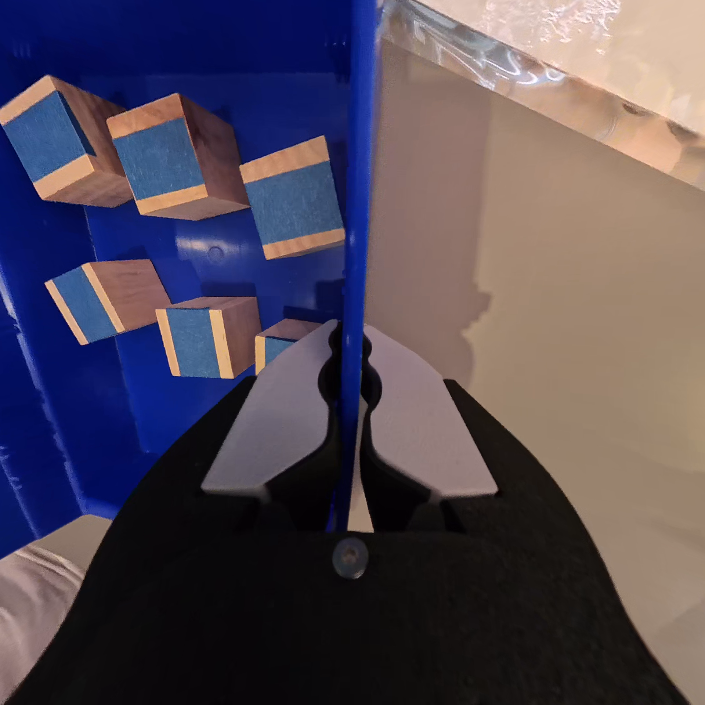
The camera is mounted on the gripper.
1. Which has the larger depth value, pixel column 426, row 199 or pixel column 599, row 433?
pixel column 599, row 433
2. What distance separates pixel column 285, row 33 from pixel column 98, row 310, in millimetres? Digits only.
158
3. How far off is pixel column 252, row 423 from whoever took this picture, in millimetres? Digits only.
78
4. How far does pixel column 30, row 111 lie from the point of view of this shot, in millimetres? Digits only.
127
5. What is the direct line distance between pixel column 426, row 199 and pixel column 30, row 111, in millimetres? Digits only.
181
